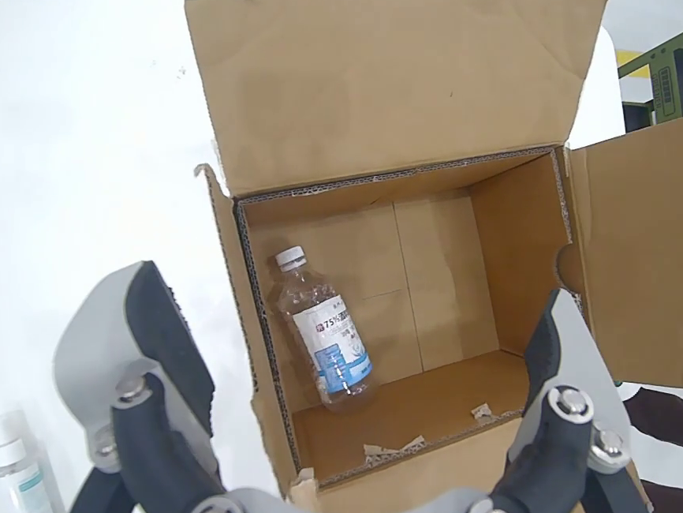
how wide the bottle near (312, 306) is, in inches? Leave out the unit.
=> 2.2
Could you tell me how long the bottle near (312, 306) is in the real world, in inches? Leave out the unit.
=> 7.2
